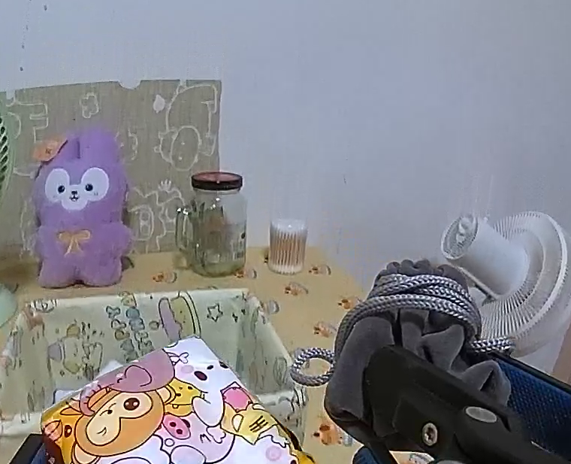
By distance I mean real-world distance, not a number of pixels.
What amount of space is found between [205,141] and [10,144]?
0.34 meters

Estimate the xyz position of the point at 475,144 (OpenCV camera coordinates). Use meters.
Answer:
(0.407, -0.198, 0.919)

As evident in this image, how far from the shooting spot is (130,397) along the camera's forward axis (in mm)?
99

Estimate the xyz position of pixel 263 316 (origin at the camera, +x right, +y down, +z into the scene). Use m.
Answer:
(-0.017, 0.065, 0.349)

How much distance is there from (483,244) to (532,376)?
689 millimetres

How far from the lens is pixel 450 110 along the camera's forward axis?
0.87 m

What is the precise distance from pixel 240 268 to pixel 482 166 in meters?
0.60

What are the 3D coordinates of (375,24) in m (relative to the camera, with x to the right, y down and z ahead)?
(0.171, -0.375, 0.765)

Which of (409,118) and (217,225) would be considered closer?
(217,225)

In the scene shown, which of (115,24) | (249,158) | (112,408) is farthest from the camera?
(249,158)

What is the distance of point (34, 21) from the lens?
0.56m

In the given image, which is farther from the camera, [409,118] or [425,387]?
[409,118]

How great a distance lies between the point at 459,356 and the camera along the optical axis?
4.94 inches

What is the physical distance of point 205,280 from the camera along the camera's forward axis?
64.9cm

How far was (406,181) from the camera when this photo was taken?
88.0 centimetres

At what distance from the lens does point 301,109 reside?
0.76m

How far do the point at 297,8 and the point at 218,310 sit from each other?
552 millimetres

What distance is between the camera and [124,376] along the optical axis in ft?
0.34

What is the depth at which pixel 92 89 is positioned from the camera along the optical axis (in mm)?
630

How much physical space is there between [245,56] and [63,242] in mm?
398

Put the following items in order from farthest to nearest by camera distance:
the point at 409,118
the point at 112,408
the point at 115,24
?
the point at 409,118 > the point at 115,24 > the point at 112,408

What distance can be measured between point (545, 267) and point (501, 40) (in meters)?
0.49

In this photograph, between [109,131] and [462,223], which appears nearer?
[109,131]
